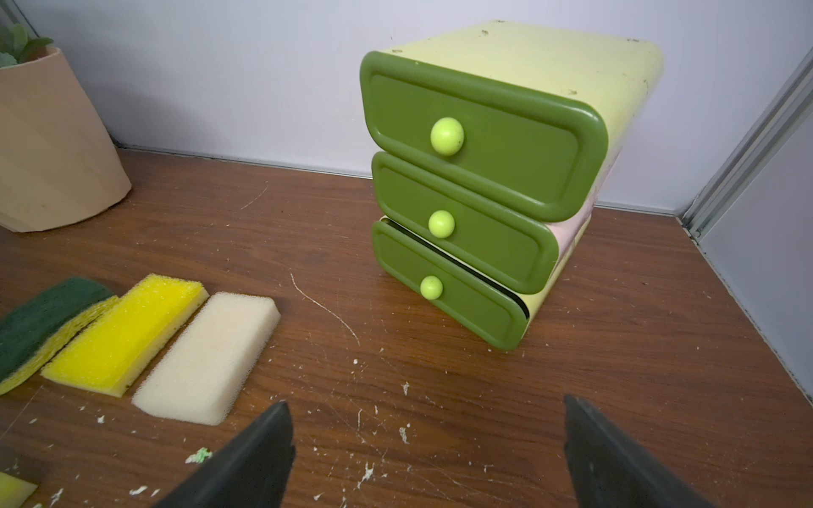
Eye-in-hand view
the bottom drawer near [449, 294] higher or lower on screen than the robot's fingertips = higher
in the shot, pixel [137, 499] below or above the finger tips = below
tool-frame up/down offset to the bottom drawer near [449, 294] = down: 0.084 m
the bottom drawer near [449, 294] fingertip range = 0.210 m
